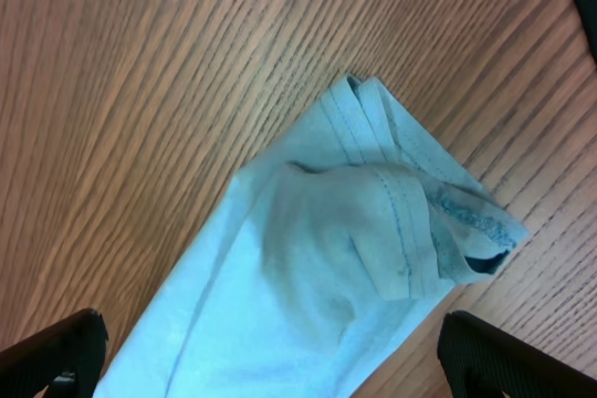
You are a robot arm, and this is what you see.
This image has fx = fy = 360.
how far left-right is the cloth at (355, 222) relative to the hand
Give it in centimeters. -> Right 3.6cm
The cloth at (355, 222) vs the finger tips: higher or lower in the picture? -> Higher
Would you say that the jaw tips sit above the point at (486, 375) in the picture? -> Yes
